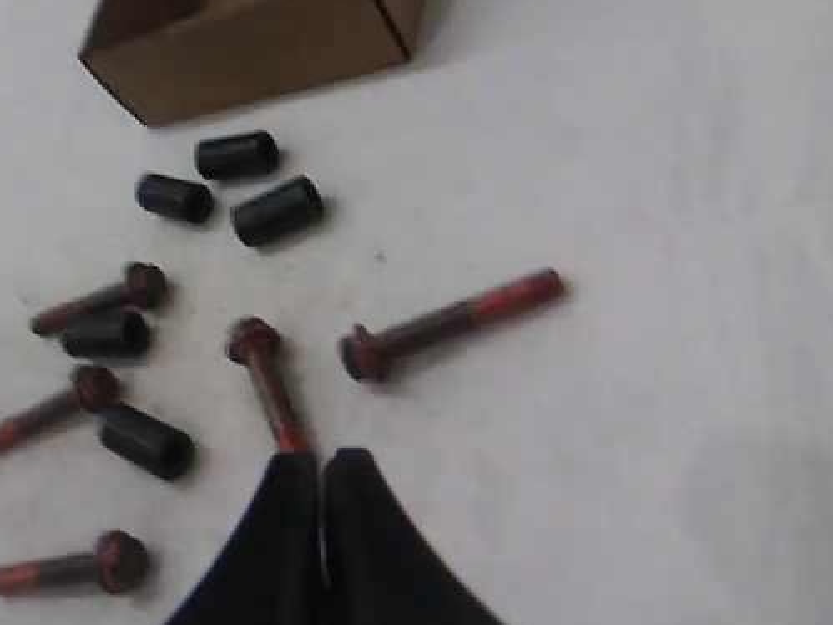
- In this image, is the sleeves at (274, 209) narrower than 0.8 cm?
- No.
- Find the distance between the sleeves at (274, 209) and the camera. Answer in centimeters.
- 33 cm.
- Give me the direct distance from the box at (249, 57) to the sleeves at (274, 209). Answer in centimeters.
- 8 cm.
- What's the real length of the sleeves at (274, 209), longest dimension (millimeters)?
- 37 mm.
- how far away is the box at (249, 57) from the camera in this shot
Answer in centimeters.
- 36 cm.
